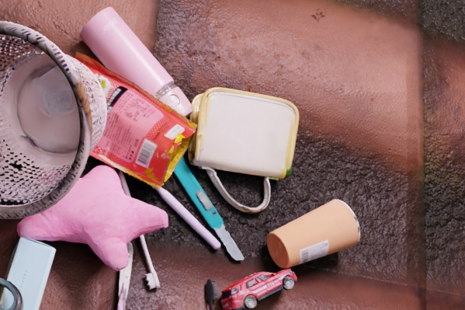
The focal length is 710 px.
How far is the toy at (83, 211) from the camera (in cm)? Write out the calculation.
Edges: (30, 239), (107, 165)
Physical size across the line of sight ~ 14.6 cm
Size in the image = sqrt((107 - 30)**2 + (239 - 165)**2) = 107 px
Depth = focal length * physical size / size in the image = 710 * 14.6 / 107 = 96.9 cm
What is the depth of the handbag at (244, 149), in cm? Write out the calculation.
Edges: (243, 90), (243, 212)
Physical size across the line of sight ~ 18.6 cm
Size in the image = 212 - 90 = 122 px
Depth = focal length * physical size / size in the image = 710 * 18.6 / 122 = 108.2 cm
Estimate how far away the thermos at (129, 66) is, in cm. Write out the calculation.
Edges: (96, 13), (185, 116)
Physical size across the line of sight ~ 20.2 cm
Size in the image = sqrt((185 - 96)**2 + (116 - 13)**2) = 136 px
Depth = focal length * physical size / size in the image = 710 * 20.2 / 136 = 105.5 cm
